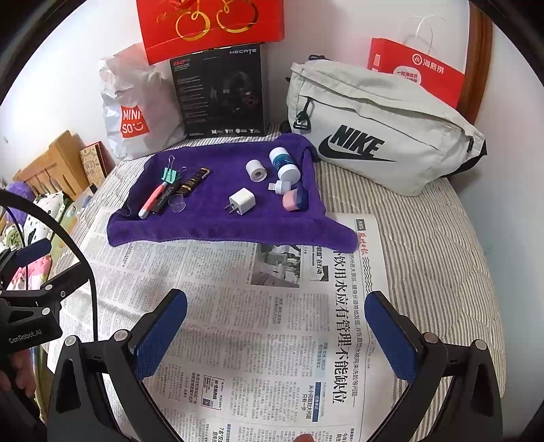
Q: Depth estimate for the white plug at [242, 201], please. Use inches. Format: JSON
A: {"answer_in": 12}
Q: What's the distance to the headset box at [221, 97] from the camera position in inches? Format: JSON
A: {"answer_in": 15}
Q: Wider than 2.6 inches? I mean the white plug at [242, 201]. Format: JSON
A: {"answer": false}
